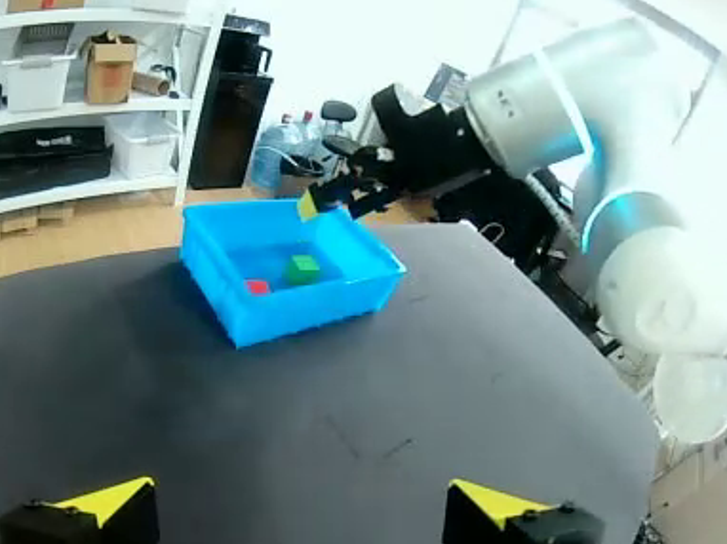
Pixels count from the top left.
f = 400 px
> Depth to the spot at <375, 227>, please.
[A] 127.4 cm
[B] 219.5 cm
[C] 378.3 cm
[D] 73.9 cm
[D]
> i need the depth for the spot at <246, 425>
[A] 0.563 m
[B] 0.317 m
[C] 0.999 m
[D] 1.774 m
[B]
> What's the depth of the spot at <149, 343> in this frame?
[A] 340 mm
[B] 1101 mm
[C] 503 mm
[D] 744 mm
[A]
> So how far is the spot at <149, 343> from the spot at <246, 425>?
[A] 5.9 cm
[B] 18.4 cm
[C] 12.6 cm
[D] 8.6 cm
[C]
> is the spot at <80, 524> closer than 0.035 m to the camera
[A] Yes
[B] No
[B]
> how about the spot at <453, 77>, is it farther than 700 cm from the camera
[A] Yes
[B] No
[B]
